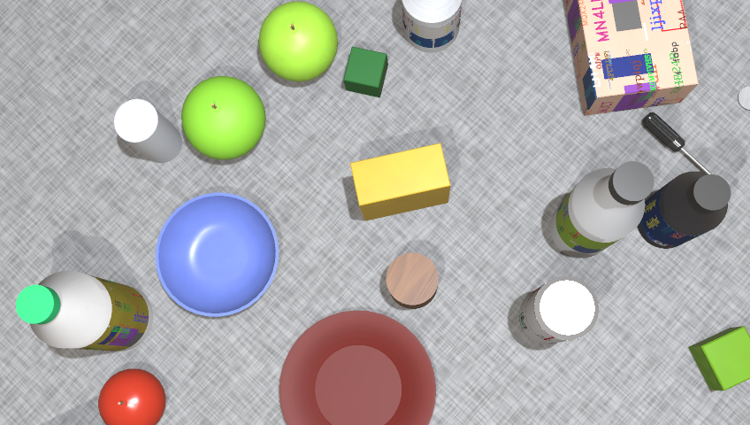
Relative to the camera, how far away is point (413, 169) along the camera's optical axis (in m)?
0.836

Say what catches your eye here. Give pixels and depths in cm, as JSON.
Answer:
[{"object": "plate", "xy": [357, 374], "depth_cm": 89.3}, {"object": "can", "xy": [559, 311], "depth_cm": 76.4}]

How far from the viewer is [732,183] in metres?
0.908

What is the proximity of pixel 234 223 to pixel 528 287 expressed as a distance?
0.971 feet

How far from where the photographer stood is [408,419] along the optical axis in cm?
87.7

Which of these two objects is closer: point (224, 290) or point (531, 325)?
point (531, 325)

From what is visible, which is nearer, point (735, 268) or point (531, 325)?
point (531, 325)

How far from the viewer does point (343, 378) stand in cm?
89.3

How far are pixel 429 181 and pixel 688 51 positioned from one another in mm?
275

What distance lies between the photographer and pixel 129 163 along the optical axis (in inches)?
37.13

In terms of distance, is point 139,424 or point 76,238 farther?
point 76,238

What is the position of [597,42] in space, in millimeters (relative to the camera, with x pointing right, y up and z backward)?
(209, 160, -872)

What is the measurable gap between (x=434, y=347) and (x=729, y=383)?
0.885 ft

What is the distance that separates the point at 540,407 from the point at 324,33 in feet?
1.356

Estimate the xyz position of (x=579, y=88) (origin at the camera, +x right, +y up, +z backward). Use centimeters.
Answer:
(20.5, 12.4, -92.8)

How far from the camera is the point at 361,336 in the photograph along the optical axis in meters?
0.894

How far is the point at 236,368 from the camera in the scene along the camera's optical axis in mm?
903

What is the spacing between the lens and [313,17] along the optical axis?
88.8 cm
